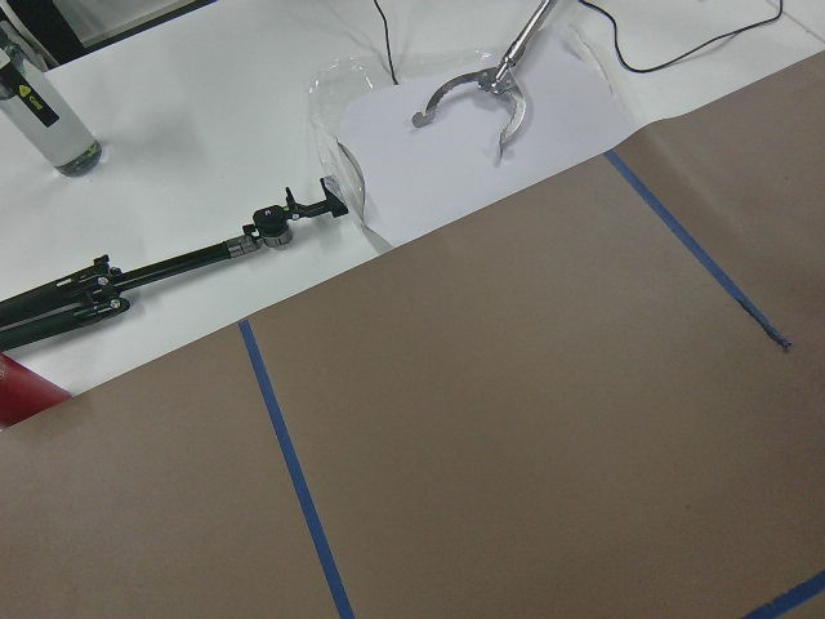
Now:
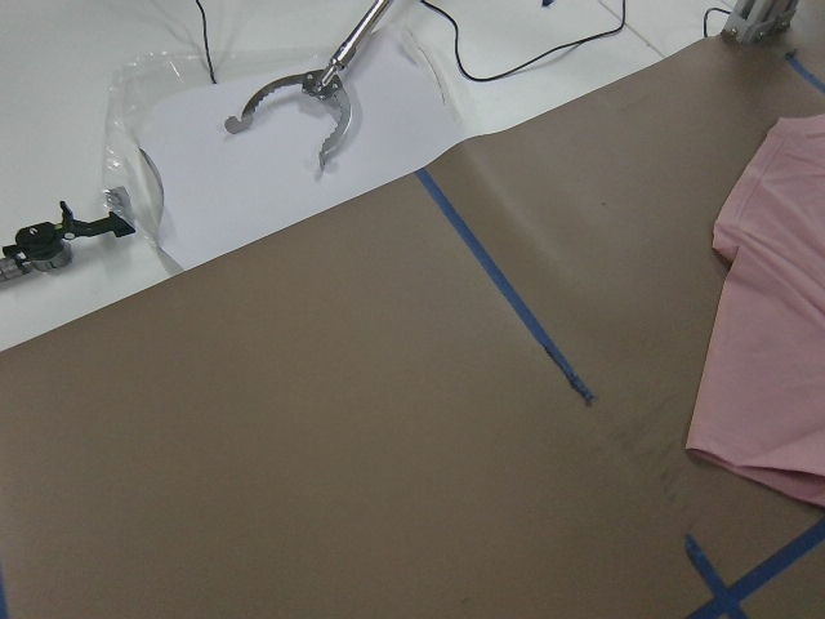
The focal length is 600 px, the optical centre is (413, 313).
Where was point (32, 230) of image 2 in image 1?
[267, 211]
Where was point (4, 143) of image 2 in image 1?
[225, 141]
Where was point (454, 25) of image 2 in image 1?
[612, 20]
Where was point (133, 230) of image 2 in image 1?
[347, 211]
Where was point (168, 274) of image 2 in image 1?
[376, 248]
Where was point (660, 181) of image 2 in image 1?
out of view
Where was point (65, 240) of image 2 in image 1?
[290, 220]
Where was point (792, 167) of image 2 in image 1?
out of view
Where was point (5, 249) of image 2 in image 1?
[244, 227]
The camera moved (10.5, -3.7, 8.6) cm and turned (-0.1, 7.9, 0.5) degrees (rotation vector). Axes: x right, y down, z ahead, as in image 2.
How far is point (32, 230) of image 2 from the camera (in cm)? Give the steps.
In image 1: (267, 211)
Lens distortion: small
Corrected for the turn = (267, 211) rotated by (0.1, -7.9, -0.5) degrees = (175, 207)
Parallax in x = 175 − 32 = 143 px
Pixels from centre = 175 − 413 = -238 px
Depth = (focal length × move right − pixels from centre × move ahead) ÷ parallax = (600 × 10.5 − (-238) × 8.6) ÷ 143 = (6300 − (-2046.8)) ÷ 143 = 8346.8 ÷ 143 = 58.4 cm
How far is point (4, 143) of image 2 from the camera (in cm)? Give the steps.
In image 1: (225, 141)
Lens distortion: small
Corrected for the turn = (225, 141) rotated by (0.1, -7.9, -0.5) degrees = (128, 132)
Parallax in x = 128 − 4 = 124 px
Pixels from centre = 128 − 413 = -285 px
Depth = (focal length × move right − pixels from centre × move ahead) ÷ parallax = (600 × 10.5 − (-285) × 8.6) ÷ 124 = (6300 − (-2451)) ÷ 124 = 8751 ÷ 124 = 70.6 cm
